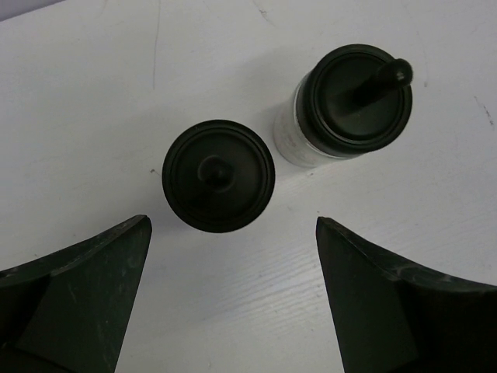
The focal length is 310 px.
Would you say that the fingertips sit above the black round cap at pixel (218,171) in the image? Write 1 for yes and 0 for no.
0
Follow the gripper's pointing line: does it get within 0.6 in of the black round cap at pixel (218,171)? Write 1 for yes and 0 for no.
0
